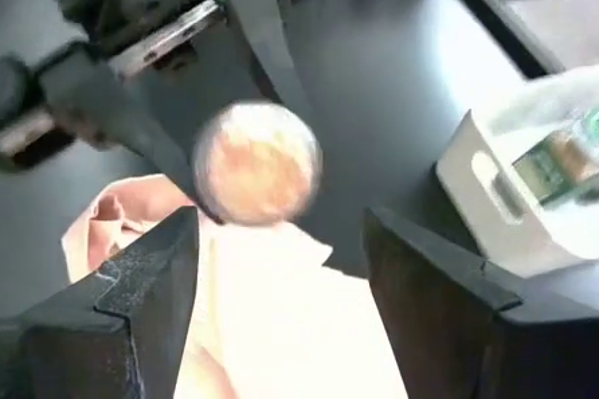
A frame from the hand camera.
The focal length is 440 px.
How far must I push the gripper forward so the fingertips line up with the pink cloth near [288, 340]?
roughly 0.138 m
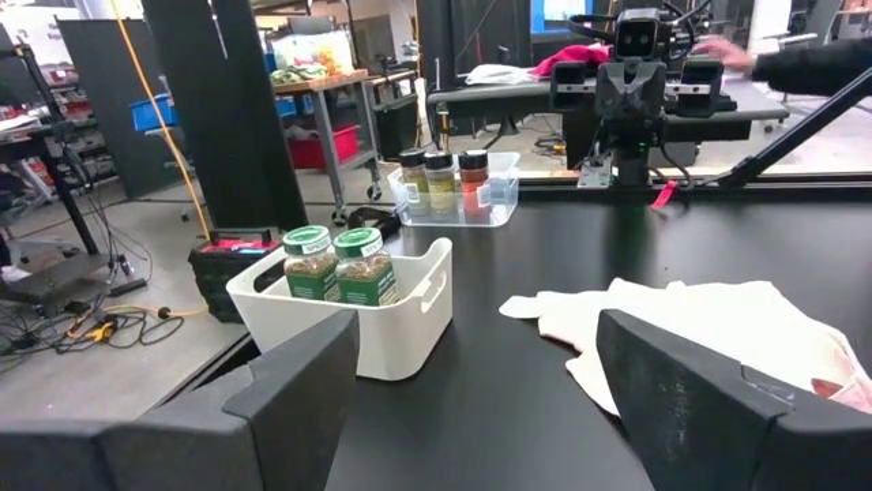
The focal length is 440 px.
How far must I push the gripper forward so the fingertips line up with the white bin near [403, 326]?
roughly 0.221 m
